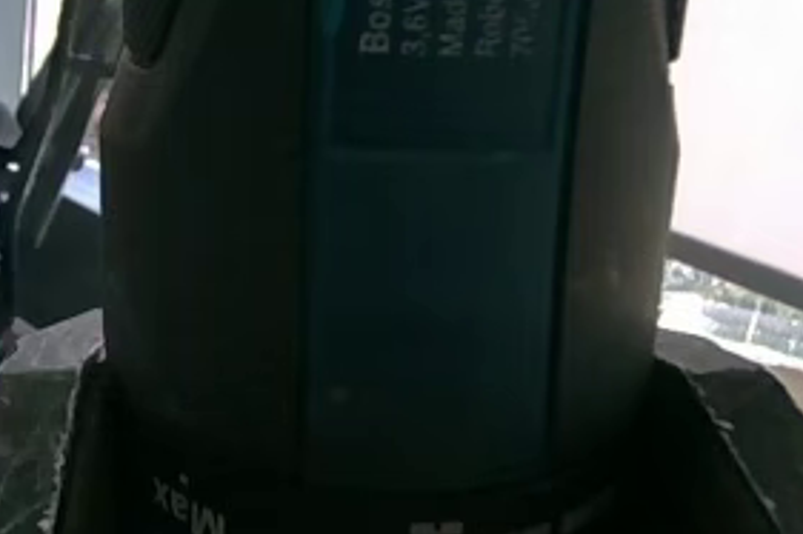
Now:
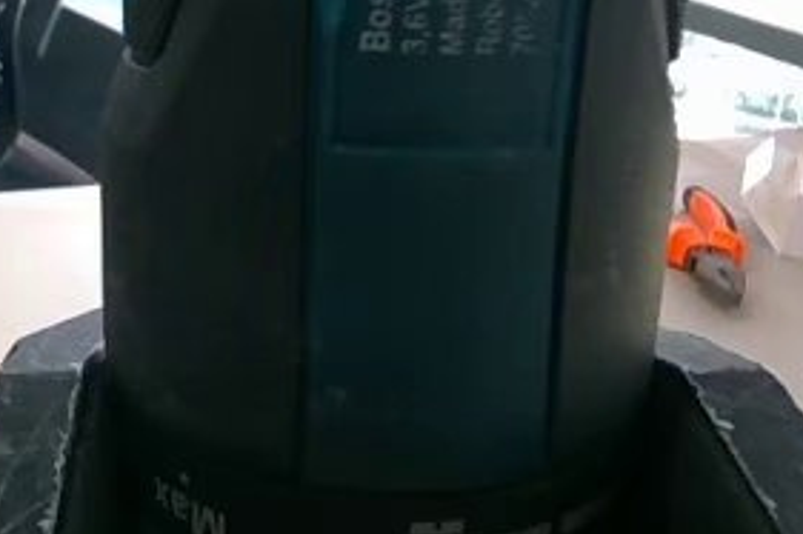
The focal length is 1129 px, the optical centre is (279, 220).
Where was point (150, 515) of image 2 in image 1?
on the gripper
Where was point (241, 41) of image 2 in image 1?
on the gripper
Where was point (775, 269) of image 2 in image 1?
hidden
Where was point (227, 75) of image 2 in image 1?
on the gripper
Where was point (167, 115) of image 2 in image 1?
on the gripper
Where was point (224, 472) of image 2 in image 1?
on the gripper
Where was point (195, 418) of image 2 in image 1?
on the gripper
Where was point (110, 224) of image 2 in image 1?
on the gripper
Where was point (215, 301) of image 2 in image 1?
on the gripper
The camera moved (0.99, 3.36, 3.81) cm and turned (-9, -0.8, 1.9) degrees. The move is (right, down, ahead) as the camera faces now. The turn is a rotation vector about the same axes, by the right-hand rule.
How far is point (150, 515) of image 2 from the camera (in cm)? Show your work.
In image 1: it moves with the camera, so can't triangulate
Depth by eye ~ 7.7 cm
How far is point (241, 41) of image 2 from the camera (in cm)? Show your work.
In image 1: it moves with the camera, so can't triangulate
Depth by eye ~ 6.4 cm
